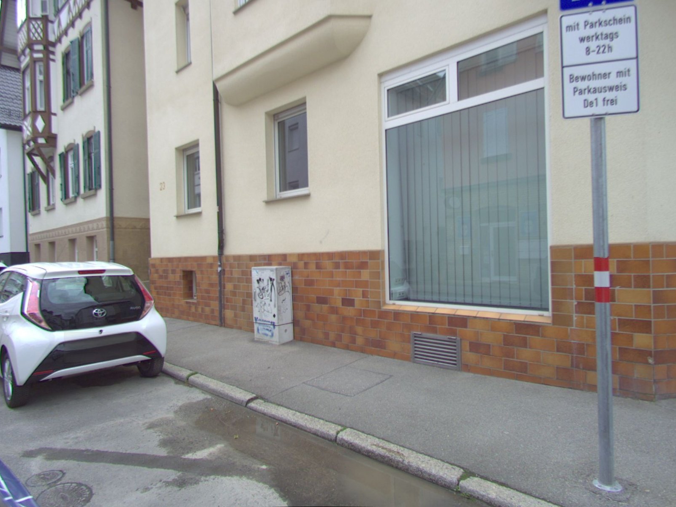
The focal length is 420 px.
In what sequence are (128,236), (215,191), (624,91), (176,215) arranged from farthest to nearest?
1. (128,236)
2. (176,215)
3. (215,191)
4. (624,91)

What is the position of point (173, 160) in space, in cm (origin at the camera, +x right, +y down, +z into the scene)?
(-355, -196, 899)

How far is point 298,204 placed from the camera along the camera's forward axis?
6.44 metres

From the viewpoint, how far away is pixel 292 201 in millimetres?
6533

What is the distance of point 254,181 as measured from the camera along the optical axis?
281 inches

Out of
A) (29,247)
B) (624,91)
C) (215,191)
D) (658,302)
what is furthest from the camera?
(29,247)

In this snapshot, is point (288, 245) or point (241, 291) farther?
point (241, 291)

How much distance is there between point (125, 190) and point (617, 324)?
12.5 m

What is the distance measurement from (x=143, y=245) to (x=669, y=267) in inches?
496

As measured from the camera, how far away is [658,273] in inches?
139

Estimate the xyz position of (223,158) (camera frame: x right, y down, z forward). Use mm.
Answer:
(-2136, -1721, 7774)

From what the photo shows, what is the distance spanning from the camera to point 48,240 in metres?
15.9

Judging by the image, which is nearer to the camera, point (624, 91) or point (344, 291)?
point (624, 91)

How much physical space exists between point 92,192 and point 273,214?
8495 millimetres

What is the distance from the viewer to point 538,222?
4.30 m

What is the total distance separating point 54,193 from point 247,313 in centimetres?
1281

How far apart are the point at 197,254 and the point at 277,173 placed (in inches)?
102

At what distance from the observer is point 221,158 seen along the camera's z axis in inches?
306

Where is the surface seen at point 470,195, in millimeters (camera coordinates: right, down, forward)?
(1582, -671, 5087)

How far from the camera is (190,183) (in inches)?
366

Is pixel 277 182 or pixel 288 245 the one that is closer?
pixel 288 245

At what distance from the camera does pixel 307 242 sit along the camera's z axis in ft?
20.7

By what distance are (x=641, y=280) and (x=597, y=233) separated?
508 millimetres
